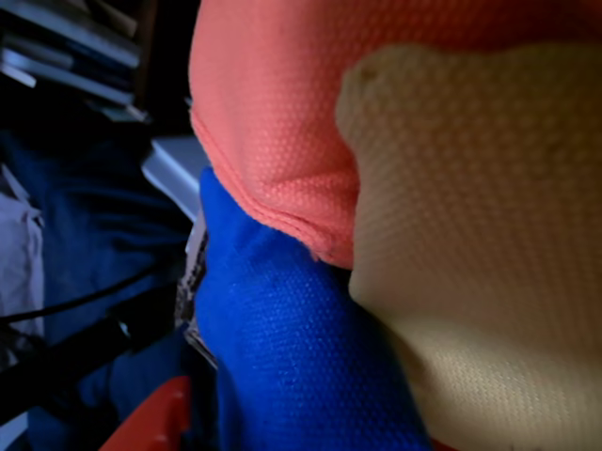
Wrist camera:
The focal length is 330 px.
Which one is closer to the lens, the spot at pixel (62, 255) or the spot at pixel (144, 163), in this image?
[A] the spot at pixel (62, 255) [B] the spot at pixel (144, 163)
A
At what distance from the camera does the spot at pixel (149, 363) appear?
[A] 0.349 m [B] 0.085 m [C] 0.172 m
A
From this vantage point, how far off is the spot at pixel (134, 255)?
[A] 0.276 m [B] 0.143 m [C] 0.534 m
C
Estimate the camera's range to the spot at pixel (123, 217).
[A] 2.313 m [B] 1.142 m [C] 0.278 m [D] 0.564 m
D
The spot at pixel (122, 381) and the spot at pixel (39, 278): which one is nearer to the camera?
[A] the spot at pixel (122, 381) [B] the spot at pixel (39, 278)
A
